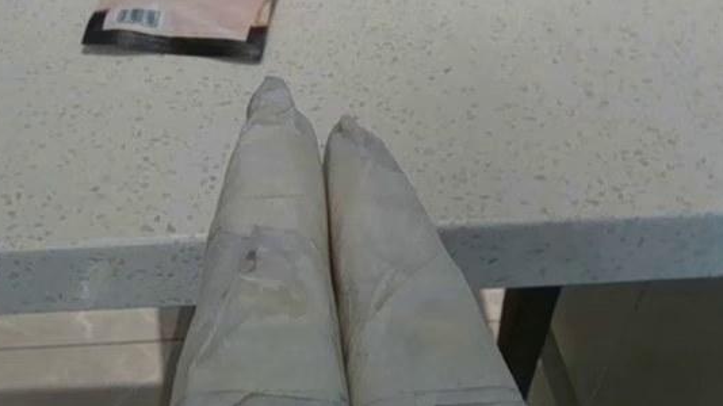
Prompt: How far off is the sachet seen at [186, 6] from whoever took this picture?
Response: Measured from the camera, the sachet seen at [186, 6] is 0.437 m away.

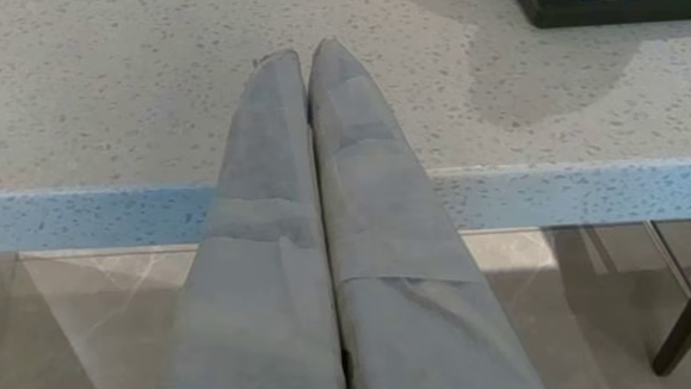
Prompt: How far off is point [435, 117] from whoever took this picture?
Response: Measured from the camera, point [435, 117] is 0.329 m away.

